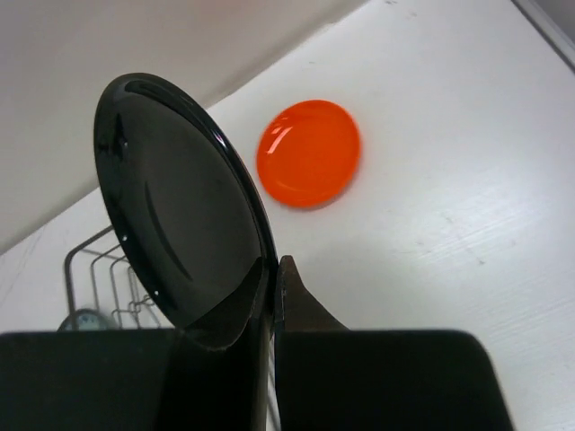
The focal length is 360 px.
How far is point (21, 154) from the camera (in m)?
0.526
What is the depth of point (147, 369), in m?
0.031
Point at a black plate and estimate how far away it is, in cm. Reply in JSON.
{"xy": [186, 211], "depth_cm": 17.4}
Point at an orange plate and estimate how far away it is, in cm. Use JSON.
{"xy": [310, 145], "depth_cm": 48.7}
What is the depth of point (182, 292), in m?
0.197
